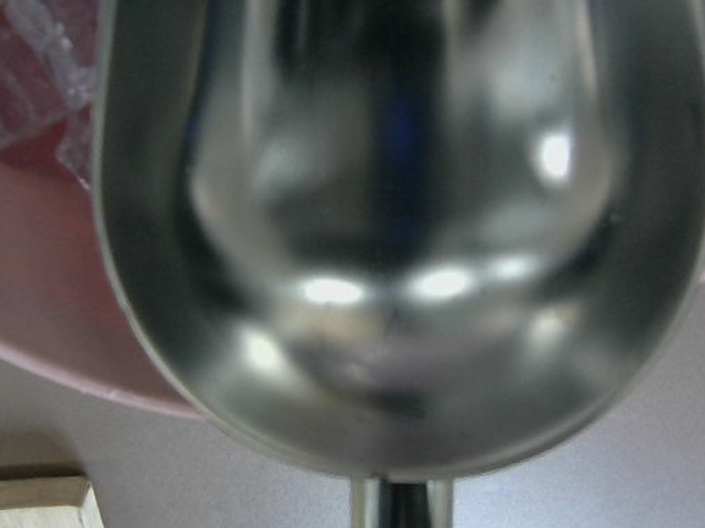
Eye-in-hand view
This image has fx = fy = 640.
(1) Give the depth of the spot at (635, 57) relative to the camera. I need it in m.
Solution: 0.107 m or so.
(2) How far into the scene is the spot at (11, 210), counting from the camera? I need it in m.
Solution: Roughly 0.136 m.
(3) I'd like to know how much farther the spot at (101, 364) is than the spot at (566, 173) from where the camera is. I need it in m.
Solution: Roughly 0.021 m farther from the camera.
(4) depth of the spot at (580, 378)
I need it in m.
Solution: It's 0.105 m away.
